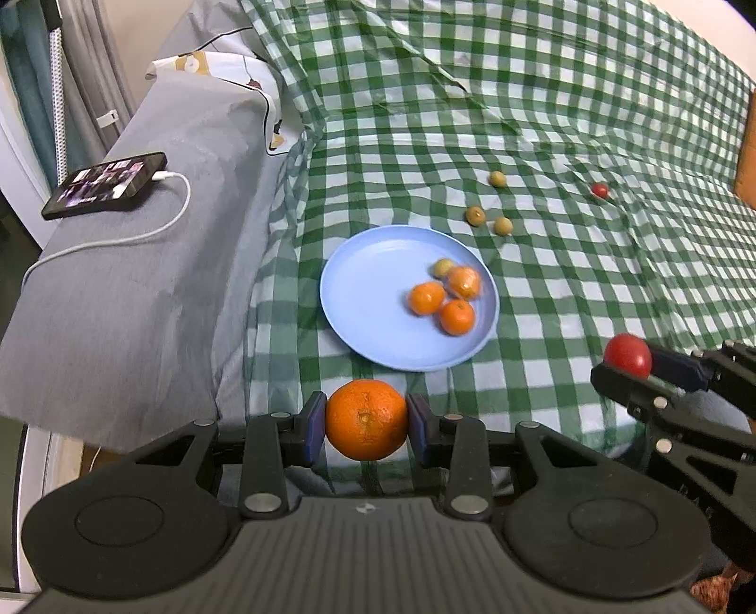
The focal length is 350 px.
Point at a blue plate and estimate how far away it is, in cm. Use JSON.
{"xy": [368, 278], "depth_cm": 40.6}
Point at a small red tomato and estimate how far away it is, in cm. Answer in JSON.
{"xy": [626, 353], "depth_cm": 14.5}
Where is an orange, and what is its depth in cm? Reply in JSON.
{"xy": [366, 414], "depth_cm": 12.9}
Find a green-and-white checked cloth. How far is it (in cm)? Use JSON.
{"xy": [416, 98], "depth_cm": 57.9}
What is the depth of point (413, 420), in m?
0.12
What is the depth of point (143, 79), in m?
0.65
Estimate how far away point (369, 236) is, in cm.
42.4
